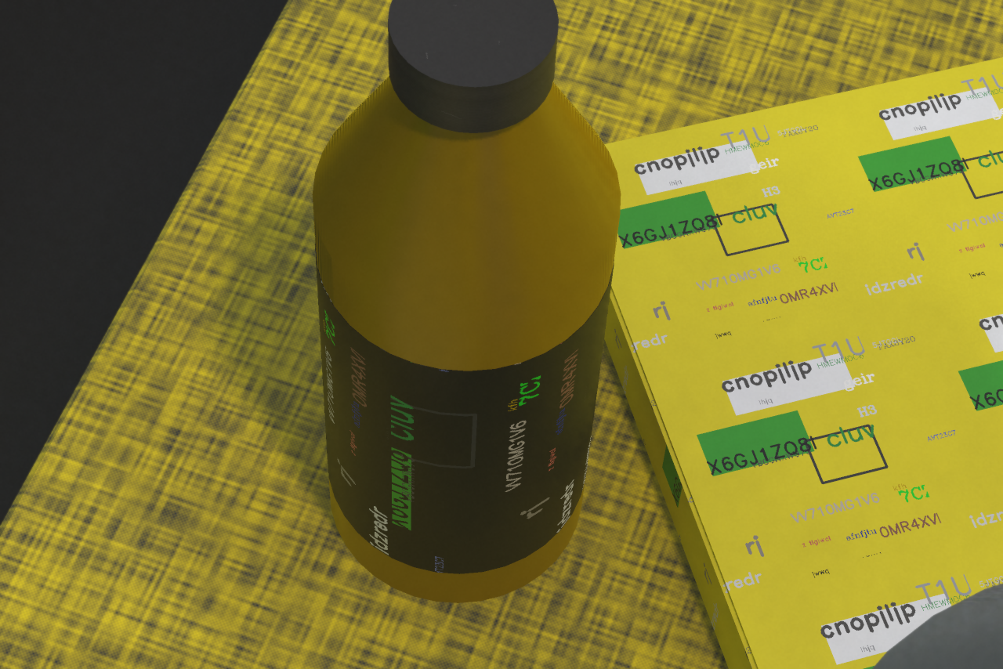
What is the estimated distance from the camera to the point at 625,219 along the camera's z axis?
22.60 inches

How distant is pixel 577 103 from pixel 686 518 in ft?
0.435

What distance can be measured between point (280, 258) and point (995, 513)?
0.187m

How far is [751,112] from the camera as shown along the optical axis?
593 millimetres

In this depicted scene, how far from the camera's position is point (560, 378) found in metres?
0.469

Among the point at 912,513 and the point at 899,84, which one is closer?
the point at 912,513

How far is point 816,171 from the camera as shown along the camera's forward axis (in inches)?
22.99

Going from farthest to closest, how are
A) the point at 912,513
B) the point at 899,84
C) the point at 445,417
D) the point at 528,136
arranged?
the point at 899,84
the point at 912,513
the point at 445,417
the point at 528,136

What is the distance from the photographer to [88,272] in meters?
1.516

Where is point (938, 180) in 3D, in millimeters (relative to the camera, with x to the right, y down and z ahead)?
(109, -38, 584)

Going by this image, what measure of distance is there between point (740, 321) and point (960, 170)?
2.92 inches

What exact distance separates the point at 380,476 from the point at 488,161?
0.333 ft

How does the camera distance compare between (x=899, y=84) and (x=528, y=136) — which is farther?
(x=899, y=84)

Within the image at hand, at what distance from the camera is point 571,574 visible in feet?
1.784

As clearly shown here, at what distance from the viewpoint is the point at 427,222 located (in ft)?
1.407

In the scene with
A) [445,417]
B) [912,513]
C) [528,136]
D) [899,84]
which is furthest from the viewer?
[899,84]

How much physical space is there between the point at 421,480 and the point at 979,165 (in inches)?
7.15

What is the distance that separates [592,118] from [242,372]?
4.66 inches

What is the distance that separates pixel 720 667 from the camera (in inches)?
20.96

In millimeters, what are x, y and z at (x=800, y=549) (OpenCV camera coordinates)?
(67, 48, 527)

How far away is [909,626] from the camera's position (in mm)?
517

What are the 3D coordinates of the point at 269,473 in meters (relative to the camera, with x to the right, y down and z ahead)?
(-0.055, 0.033, 0.555)
